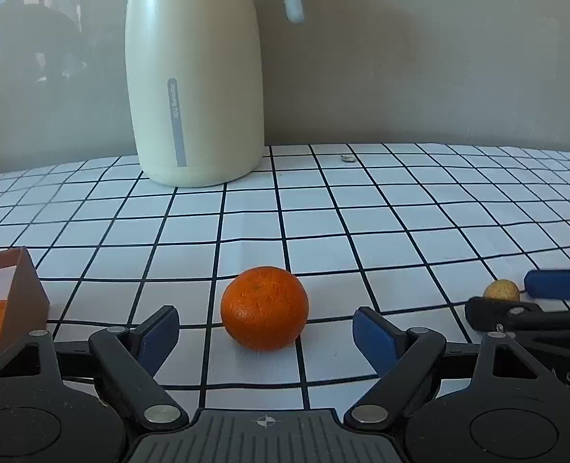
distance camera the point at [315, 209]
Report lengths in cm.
29.7
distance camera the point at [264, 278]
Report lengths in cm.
16.7
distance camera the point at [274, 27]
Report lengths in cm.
36.9
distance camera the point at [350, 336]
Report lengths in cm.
18.3
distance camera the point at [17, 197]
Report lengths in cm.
32.4
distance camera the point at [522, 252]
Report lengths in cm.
24.0
